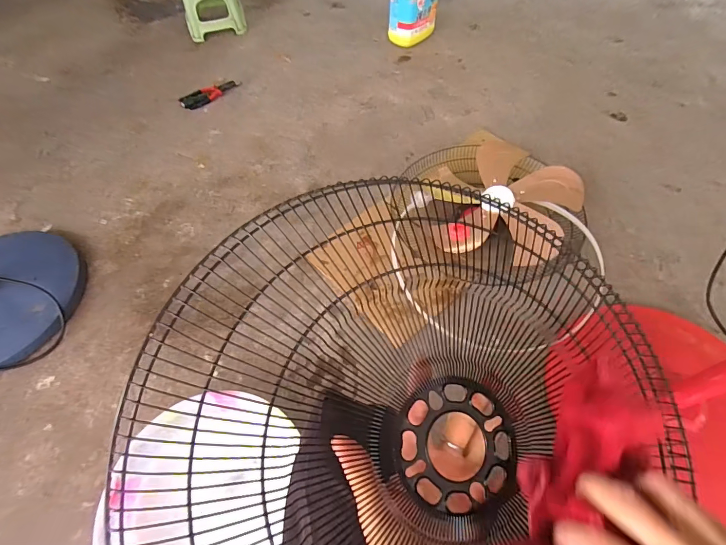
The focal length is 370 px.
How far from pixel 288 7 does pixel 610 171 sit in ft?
5.542

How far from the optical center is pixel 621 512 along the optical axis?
234 mm

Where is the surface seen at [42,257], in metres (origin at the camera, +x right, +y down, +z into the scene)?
(-0.850, -0.039, 0.928)

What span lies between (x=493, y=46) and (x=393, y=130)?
730 mm

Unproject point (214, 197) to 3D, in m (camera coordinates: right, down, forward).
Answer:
(-0.465, -0.234, 1.114)

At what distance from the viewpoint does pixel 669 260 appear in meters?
0.981

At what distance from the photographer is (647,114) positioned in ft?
4.313

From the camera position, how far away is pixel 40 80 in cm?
152.7

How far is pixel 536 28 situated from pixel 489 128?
28.39 inches

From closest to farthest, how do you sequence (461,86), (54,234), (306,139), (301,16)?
(54,234)
(306,139)
(461,86)
(301,16)

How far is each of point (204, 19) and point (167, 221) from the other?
45.75 inches

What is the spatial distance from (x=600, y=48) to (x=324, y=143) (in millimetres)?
1185

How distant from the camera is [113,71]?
1.518 meters

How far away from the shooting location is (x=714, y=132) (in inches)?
50.04

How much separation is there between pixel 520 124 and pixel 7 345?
155.6 cm

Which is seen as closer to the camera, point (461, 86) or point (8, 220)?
point (8, 220)

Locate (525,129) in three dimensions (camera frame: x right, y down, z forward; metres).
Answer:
(0.536, -0.478, 1.253)

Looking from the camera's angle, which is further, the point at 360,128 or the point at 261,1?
the point at 261,1

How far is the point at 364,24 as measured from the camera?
1.737 meters

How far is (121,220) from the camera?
1.044 metres

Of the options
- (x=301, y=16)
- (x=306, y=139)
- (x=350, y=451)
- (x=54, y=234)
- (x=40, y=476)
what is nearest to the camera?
(x=350, y=451)

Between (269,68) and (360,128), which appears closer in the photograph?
(360,128)

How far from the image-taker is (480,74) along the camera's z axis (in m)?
1.457
